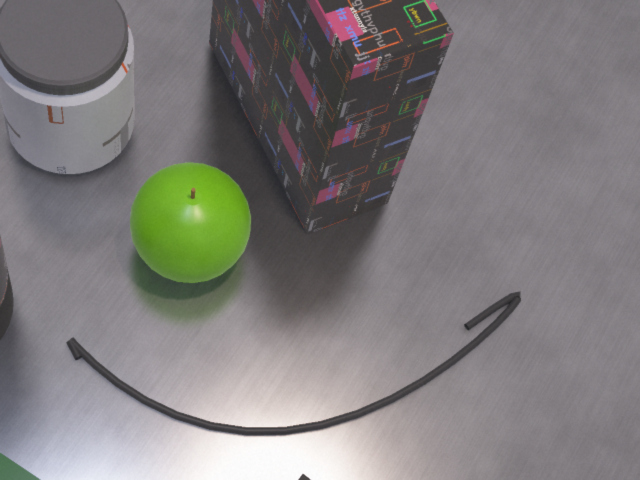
Operator: How far do you reckon the box seen at (332,92) is from the spot at pixel (442,67) in centimetres? Round it. Spell it out.
Robot: twenty-three centimetres
Operator: Please report the distance between the lens and the spot at pixel (442,67). In centimetres, please. Round it. Spell it out.
Robot: ninety-two centimetres
Operator: Could you estimate how far the jar seen at (66,81) is from the camera in centimetres? Round it. Spell it out.
Robot: seventy-five centimetres
Operator: In this picture, how far from the camera is the box seen at (332,92) in centimetres? Round it. Spell it out.
Robot: seventy-one centimetres
Operator: Which is further into the scene, the spot at pixel (428,35) or the spot at pixel (296,130)?
Robot: the spot at pixel (296,130)
Operator: Which is at a greater distance from the camera, the spot at pixel (77,11) or the spot at pixel (164,39)?
Robot: the spot at pixel (164,39)
